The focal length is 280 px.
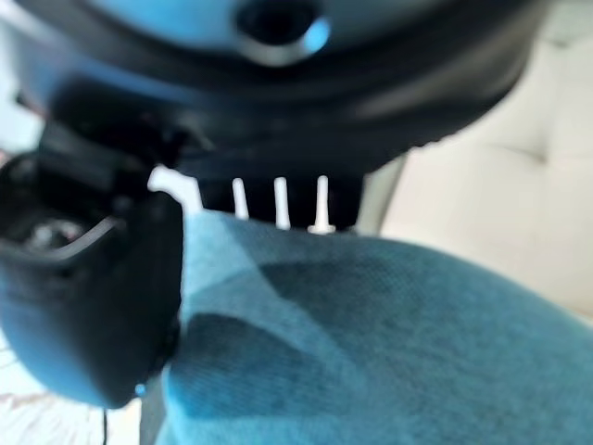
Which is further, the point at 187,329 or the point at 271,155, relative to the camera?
the point at 187,329

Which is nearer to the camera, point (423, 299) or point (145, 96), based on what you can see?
point (145, 96)

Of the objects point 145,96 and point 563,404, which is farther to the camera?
point 563,404

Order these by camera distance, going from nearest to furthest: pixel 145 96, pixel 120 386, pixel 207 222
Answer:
pixel 145 96
pixel 120 386
pixel 207 222

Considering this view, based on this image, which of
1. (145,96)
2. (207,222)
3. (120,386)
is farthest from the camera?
(207,222)

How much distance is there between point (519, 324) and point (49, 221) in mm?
136

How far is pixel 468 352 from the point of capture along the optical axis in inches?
3.47

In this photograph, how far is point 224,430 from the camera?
0.08 meters

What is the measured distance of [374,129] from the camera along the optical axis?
6.2 centimetres

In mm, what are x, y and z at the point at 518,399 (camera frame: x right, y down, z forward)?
(68, 51, 84)

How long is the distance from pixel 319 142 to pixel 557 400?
0.11 metres

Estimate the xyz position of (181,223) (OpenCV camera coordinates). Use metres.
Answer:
(-0.032, -0.002, 0.078)

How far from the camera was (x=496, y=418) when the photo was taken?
8.0cm

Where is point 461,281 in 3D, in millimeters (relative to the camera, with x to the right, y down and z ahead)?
(57, 17, 95)

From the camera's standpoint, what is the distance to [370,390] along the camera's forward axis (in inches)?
3.24

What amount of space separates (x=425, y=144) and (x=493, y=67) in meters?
0.02

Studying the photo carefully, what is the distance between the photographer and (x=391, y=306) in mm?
92

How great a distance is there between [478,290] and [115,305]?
0.11 meters

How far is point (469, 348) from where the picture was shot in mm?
89

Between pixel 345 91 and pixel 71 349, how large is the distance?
82 mm

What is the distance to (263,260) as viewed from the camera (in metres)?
0.10

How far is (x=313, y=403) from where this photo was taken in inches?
3.20

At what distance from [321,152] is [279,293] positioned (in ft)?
0.16
